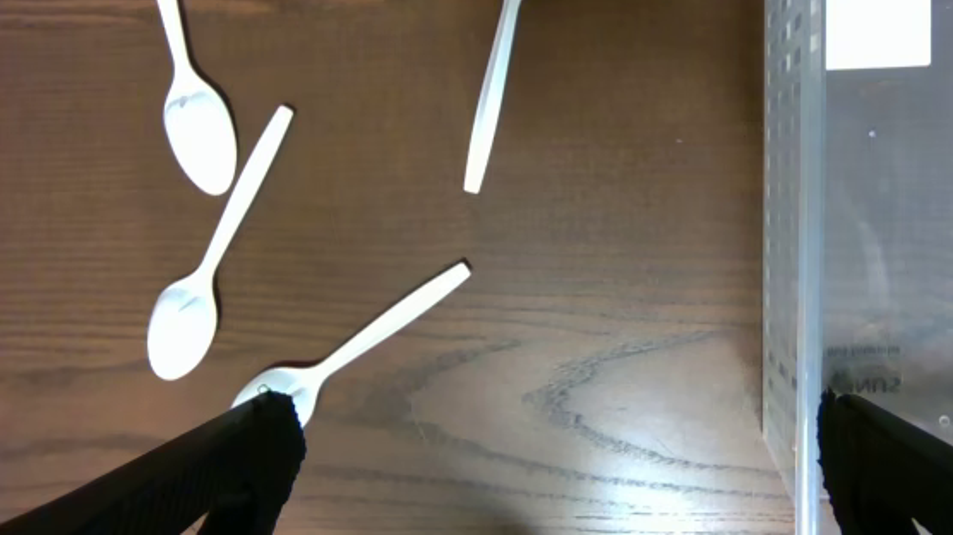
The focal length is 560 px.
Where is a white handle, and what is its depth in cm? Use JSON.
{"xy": [448, 280], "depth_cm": 29.6}
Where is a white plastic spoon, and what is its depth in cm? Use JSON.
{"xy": [299, 381], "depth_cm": 30.4}
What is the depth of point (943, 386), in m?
0.279
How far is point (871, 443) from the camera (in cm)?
7.9
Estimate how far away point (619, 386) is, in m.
0.293
